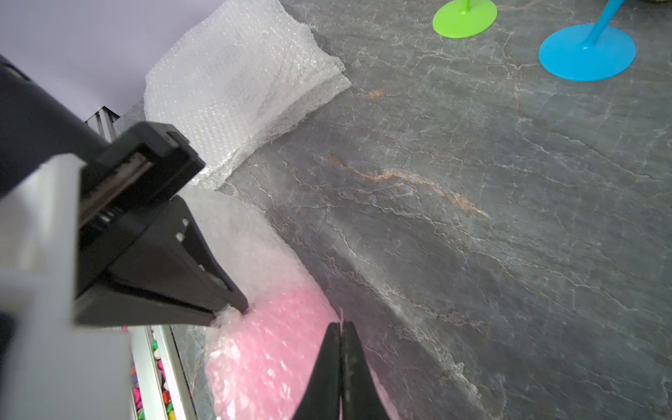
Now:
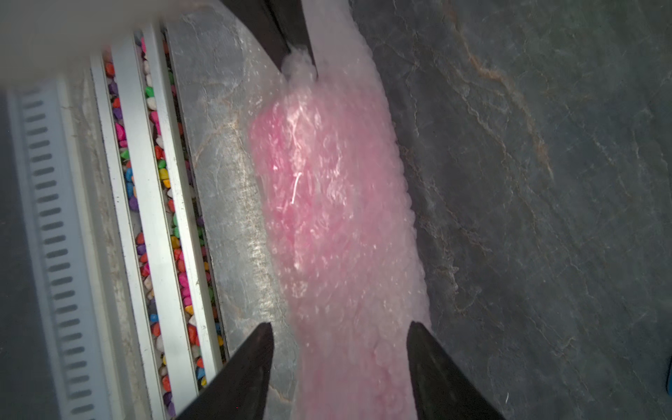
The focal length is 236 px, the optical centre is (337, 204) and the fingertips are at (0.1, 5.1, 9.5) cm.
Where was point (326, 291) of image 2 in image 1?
out of view
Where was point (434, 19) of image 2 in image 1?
[327, 170]
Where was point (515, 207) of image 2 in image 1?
[474, 263]
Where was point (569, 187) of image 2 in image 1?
[509, 214]
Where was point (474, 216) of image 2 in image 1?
[442, 295]
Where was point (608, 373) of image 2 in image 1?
out of view
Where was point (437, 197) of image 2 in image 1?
[399, 299]
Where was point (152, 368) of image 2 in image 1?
out of view
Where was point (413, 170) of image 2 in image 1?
[366, 286]
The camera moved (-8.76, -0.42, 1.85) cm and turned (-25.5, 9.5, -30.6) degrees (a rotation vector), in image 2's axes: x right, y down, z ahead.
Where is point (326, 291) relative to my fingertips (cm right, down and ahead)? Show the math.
Match in image 1: out of view, so can't triangulate
Estimated depth ≈ 13.3 cm
Right of the camera ≈ -0.7 cm
Down from the camera ≈ 4.6 cm
Offset = (right, down, depth) - fingertips = (-0.7, 4.6, 13.3) - (0.1, 5.1, 9.5) = (-0.8, -0.5, 3.8) cm
Is that point where the fingertips would close? no
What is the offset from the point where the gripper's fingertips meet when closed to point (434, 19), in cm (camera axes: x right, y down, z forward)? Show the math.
Match in image 1: (327, 170)
Lens distortion: small
Corrected for the turn = (327, 170) rotated by (25.5, -9.5, 30.6) degrees = (337, 39)
Shift in x = 337 - 434 = -97 px
Pixels from centre = 337 - 337 = 0 px
Depth = (focal length · move right - pixels from centre · move ahead) / shift = (236 · (-8.76) - 0 · 1.85) / (-97) = (-2067.36 - 0) / (-97) = -2067.36 / (-97) = 21.3 cm
Right of the camera ≈ 8.7 cm
Down from the camera ≈ -15.6 cm
Offset = (right, down, depth) - fingertips = (8.7, -15.6, 21.3) - (0.1, 5.1, 9.5) = (8.6, -20.7, 11.8) cm
Is that point where the fingertips would close? no
